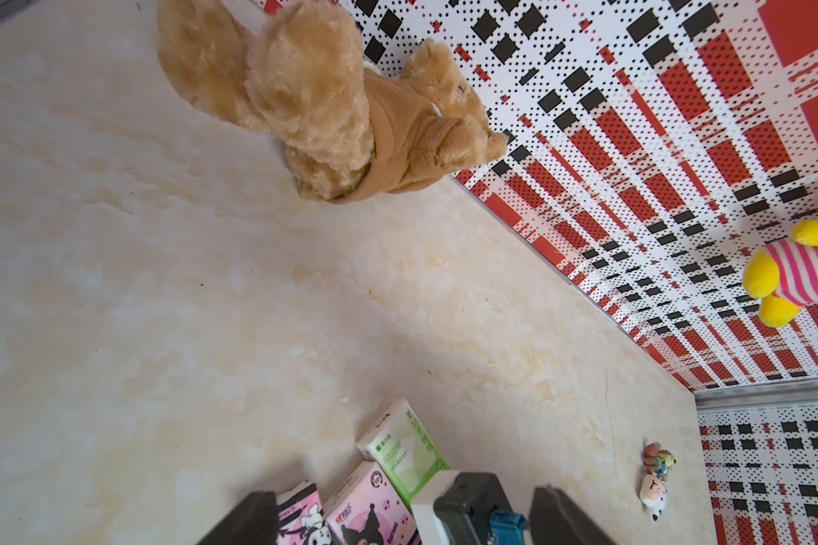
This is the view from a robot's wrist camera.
### Give the horizontal offset in the image from the fingertips to the brown plush bear located at [372, 133]. In inches, please. Roughly is fine. Number only. Positive means right.
-1

### How far in front of the tool tip does the pink pack located at [372, 522] sit along the gripper's pointing direction, ignoring sideways offset, in inches? Roughly is fine. Number only.
4

### Is the pink pack located at [372, 522] left or right of the robot hand?
left

### Tell me how much farther the gripper must advance to line up with the brown plush bear located at [372, 133]. In inches, please. Roughly is fine. Number only.
9

### As viewed from the wrist camera, by how much is the brown plush bear located at [372, 133] above or below the gripper's line, in inches? Roughly is fine. Number only. Positive means up.
3

### Quick check: fingertips to the green-and-white pack located at [396, 444], along the approach axis, how far, in inches? Roughly is fine. Number only.
6

